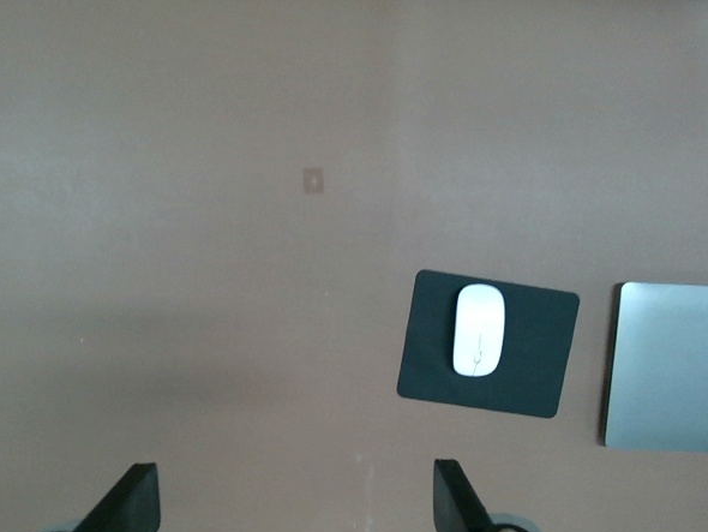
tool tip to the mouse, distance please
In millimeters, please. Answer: approximately 439 millimeters
